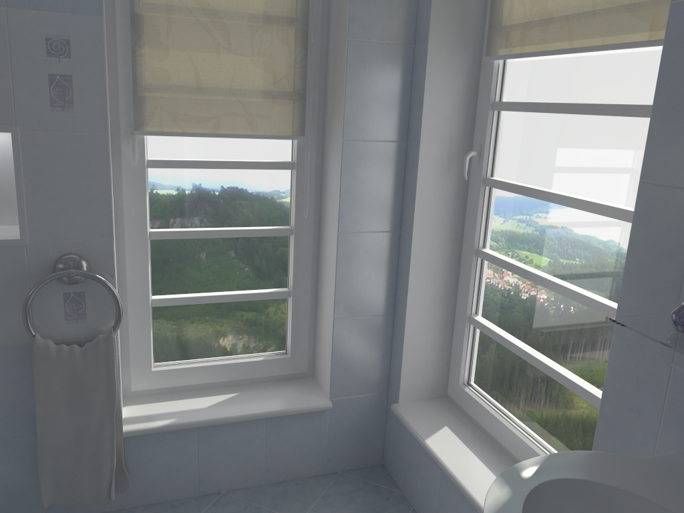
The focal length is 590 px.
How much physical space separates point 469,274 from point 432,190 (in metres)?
0.33

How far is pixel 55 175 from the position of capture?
1.79 m

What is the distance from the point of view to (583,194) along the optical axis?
5.34ft

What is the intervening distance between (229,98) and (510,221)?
3.44 feet

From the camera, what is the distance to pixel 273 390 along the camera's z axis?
7.76 feet

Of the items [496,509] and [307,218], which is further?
[307,218]

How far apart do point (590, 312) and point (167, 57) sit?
1541 millimetres

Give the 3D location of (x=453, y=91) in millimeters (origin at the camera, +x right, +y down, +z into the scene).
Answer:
(387, -572, 2059)

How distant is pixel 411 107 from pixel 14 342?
5.02 feet

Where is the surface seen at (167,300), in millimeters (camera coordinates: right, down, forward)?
(-649, 163, 2202)

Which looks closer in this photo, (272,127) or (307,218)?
(272,127)

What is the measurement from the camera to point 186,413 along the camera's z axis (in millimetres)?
2158

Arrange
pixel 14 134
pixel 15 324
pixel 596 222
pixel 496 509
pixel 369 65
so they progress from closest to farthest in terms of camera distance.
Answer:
pixel 496 509 < pixel 596 222 < pixel 14 134 < pixel 15 324 < pixel 369 65

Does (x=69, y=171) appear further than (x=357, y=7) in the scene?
No

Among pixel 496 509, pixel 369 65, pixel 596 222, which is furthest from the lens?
pixel 369 65

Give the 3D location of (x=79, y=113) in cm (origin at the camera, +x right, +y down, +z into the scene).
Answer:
(-78, -43, 177)

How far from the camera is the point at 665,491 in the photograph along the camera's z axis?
1.01 metres

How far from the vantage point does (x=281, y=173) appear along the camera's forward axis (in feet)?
7.33

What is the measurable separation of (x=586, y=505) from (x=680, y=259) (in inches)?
19.0

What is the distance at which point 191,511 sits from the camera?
2142 mm

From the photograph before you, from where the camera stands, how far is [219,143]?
2130 millimetres

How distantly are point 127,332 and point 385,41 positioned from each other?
4.60 feet

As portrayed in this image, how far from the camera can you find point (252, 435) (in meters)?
2.24
